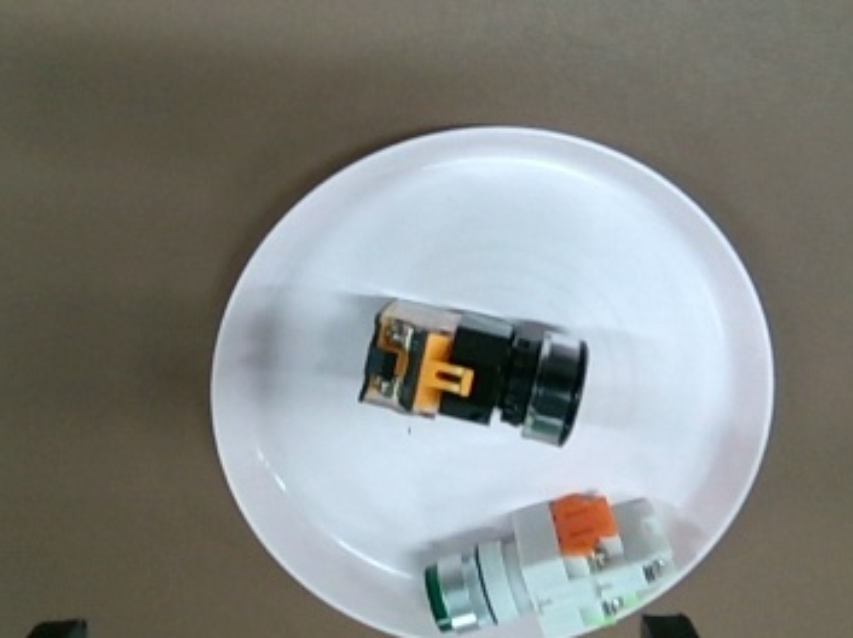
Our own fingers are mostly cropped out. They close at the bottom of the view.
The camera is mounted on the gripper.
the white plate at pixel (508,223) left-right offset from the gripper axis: right by 3.9 cm
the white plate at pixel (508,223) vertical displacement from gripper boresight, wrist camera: up by 6.6 cm
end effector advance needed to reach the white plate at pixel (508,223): 15.0 cm
